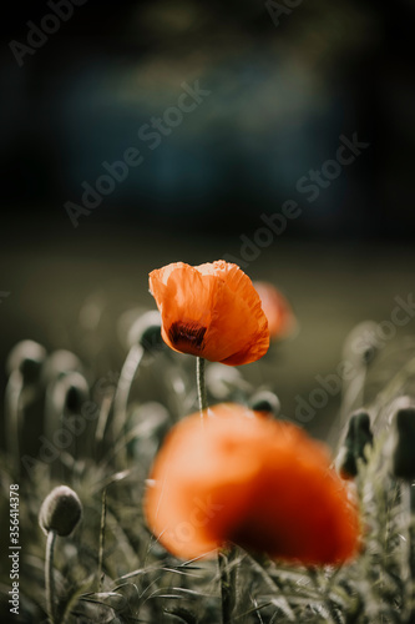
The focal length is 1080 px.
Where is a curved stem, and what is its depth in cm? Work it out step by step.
Position in the image: (125, 390)
Opposite edges: (124, 458), (135, 345)
Span in the image = sqrt((135 - 124)**2 + (458 - 345)**2) = 114 px
True span ~ 5.6 cm
Depth = focal length * true span / span in the image = 1080 * 5.6 / 114 = 53.1 cm
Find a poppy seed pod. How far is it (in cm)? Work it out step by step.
Position in the image: (354, 444)
Opposite edges: (344, 478), (364, 412)
Span in the image = sqrt((364 - 344)**2 + (478 - 412)**2) = 69 px
True span ~ 2.6 cm
Depth = focal length * true span / span in the image = 1080 * 2.6 / 69 = 40.7 cm
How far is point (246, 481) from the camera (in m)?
0.326
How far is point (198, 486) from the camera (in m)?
0.331
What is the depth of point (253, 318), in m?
0.396
